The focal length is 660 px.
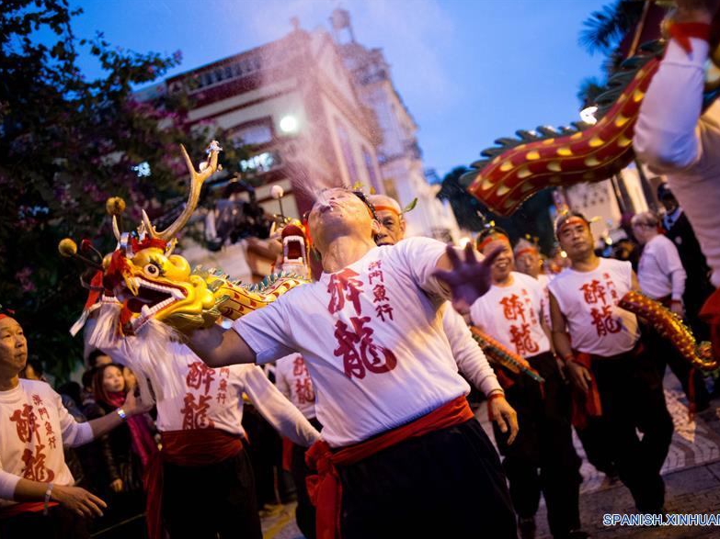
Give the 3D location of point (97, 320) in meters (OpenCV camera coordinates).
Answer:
(-1.87, 0.36, 4.75)

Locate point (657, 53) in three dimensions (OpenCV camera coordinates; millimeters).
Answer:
(985, -714, 2151)

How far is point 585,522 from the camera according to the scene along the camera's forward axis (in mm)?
4825

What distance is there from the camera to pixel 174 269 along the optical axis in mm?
2706

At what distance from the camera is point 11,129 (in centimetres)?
792

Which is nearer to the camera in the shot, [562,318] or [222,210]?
[562,318]

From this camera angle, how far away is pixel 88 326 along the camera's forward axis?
5.20 meters

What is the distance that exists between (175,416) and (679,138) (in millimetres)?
3586

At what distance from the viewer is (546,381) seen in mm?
5124

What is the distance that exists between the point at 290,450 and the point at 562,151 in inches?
147

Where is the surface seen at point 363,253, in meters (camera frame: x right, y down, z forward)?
(0.02, -0.07, 2.75)

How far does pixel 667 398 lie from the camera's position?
7.56m

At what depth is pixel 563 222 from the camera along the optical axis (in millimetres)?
5288

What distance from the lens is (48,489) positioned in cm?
366

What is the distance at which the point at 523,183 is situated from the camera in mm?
2428

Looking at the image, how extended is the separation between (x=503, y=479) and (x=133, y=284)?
1.65 m

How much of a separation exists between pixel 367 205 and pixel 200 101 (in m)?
18.2

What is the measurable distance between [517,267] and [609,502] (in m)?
3.47

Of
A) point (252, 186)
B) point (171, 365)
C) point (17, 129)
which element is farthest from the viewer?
point (252, 186)

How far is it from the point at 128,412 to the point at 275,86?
667 inches

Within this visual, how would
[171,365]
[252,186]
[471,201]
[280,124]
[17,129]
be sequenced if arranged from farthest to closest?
[280,124] → [252,186] → [17,129] → [171,365] → [471,201]

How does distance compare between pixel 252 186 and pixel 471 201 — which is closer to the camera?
pixel 471 201

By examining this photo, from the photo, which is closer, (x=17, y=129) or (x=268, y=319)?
(x=268, y=319)
